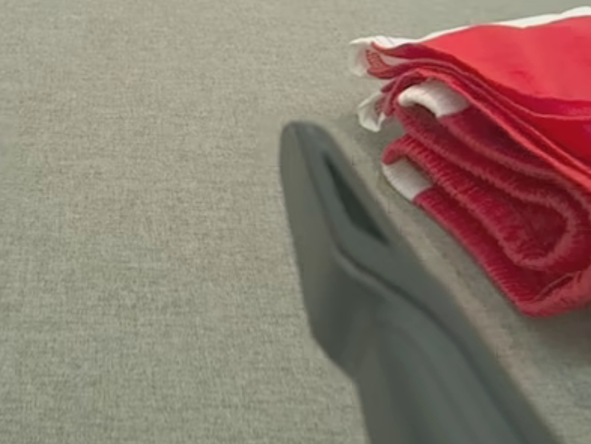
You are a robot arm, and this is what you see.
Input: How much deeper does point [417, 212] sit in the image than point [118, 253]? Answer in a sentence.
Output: I'd say 48 mm.
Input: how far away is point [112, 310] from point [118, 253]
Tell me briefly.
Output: Estimated: 26 mm.
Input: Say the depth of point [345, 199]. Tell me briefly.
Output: 96 mm, roughly.
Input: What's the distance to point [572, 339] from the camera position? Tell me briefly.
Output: 288 mm or so.
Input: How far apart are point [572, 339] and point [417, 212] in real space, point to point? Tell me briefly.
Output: Roughly 68 mm.
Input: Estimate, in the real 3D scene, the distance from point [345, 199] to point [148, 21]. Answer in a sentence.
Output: They're about 351 mm apart.
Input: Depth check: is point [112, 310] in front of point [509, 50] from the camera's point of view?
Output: yep
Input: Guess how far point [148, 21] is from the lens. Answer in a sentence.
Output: I'd estimate 416 mm.
